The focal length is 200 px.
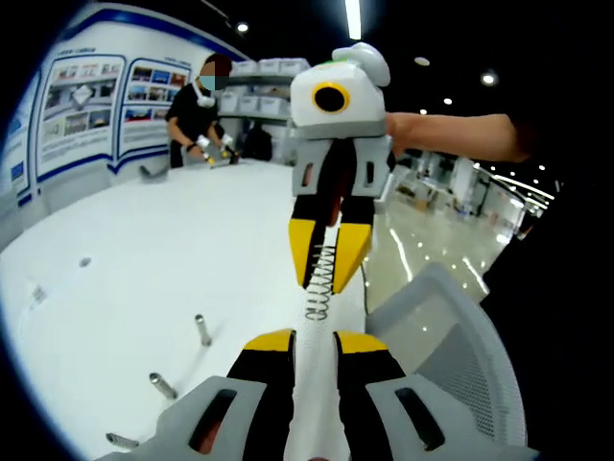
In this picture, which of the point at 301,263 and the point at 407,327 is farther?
the point at 407,327

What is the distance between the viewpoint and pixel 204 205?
0.645m

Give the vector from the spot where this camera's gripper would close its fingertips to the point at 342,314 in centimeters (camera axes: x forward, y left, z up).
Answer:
(22.5, -5.5, -8.3)

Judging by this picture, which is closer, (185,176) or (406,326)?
(406,326)

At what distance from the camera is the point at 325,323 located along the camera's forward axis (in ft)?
1.035

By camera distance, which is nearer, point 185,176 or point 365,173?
point 365,173

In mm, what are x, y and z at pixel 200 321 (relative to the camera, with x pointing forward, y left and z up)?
(202, 132, -103)

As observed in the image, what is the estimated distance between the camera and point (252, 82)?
2.114 metres

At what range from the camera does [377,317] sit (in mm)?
329

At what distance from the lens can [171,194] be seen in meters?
0.673

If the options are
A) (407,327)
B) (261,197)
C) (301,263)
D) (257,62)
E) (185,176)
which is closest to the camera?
(301,263)

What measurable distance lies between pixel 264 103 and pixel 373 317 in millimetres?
2569

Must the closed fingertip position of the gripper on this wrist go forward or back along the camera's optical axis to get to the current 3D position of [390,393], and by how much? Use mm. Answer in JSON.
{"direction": "back", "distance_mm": 68}

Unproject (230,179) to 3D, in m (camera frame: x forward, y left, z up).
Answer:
(1.004, 0.425, 0.298)

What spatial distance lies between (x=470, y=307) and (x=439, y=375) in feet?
0.310

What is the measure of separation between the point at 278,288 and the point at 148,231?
0.394 meters

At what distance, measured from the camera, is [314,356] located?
9.96 inches

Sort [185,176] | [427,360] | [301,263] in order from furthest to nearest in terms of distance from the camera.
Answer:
[185,176] > [427,360] > [301,263]

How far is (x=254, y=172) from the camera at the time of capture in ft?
4.128

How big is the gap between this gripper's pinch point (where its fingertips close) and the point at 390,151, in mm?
147

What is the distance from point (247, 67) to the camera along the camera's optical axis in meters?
1.891

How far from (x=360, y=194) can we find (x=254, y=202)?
0.675 meters

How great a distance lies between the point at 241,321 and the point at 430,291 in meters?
0.294

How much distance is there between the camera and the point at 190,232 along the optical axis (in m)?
0.468

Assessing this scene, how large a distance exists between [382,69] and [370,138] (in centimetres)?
6.4

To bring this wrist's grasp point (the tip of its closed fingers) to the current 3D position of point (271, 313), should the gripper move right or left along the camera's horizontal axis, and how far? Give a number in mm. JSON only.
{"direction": "left", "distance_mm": 68}

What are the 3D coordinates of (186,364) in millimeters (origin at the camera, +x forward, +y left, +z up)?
(189, 161, -169)
